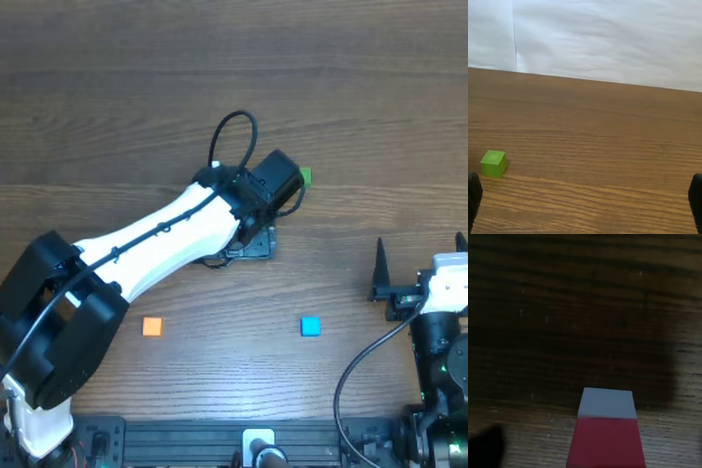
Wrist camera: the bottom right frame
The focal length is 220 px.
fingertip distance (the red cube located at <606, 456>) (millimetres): 24
